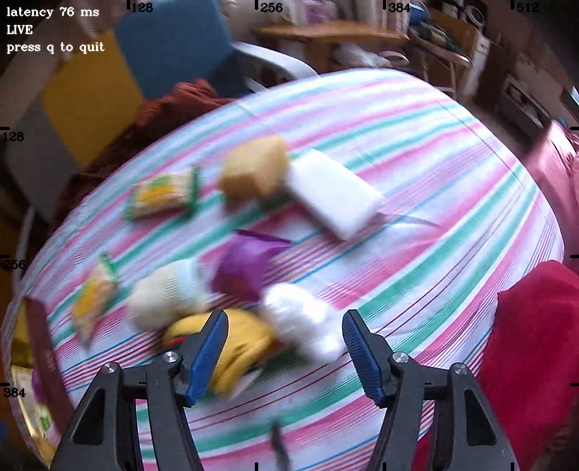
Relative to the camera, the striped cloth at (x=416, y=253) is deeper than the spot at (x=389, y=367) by 4.3 inches.
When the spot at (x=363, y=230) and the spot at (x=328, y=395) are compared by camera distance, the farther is the spot at (x=363, y=230).
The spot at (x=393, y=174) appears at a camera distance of 8.5 inches.
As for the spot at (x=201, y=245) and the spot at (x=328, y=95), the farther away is the spot at (x=328, y=95).
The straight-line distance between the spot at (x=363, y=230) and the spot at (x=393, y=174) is 3.4 inches.
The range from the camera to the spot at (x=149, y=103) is 18.0 inches.
